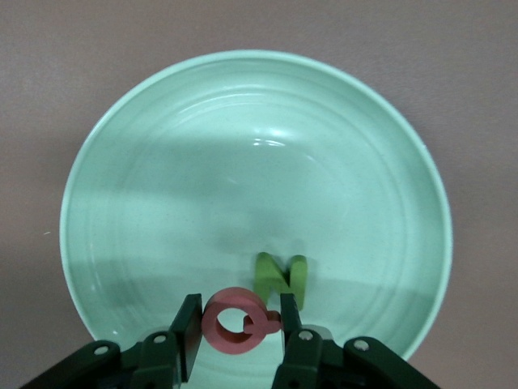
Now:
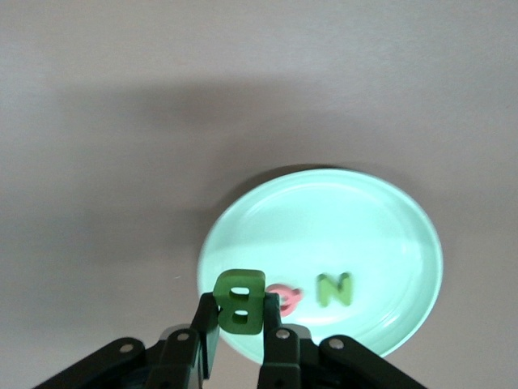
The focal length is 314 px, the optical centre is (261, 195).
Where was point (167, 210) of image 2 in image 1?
[42, 119]
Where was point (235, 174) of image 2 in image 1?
[147, 73]
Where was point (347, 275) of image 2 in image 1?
[300, 260]
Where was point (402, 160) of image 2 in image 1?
[398, 80]
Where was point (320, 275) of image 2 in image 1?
[260, 255]
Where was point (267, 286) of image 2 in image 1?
[177, 262]
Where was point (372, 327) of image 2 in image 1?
hidden
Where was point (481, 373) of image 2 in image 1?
out of view
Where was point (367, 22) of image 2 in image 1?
out of view
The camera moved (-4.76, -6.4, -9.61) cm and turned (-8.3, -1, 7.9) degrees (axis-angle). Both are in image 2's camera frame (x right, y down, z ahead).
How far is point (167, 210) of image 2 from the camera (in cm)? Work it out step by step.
Same point in image 1: (42, 119)
Lens distortion: small
With the camera's turn undone = (42, 119) rotated by (8.3, 1, -7.9) degrees = (30, 102)
Shift in x = 30 - 167 = -137 px
Pixels from centre = 30 - 261 = -231 px
Depth = (focal length * move right - pixels from centre * move ahead) / shift = (314 * (-4.76) - (-231) * (-9.61)) / (-137) = (-1494.64 - 2219.91) / (-137) = -3714.55 / (-137) = 27.1 cm
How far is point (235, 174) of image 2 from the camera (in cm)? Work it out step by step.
Same point in image 1: (147, 73)
Lens distortion: small
With the camera's turn undone = (147, 73) rotated by (8.3, 1, -7.9) degrees = (126, 36)
Shift in y = 36 - 174 = -138 px
Pixels from centre = 36 - 195 = -159 px
Depth = (focal length * move down - pixels from centre * move ahead) / shift = (314 * (-6.4) - (-159) * (-9.61)) / (-138) = (-2009.6 - 1527.99) / (-138) = -3537.59 / (-138) = 25.6 cm
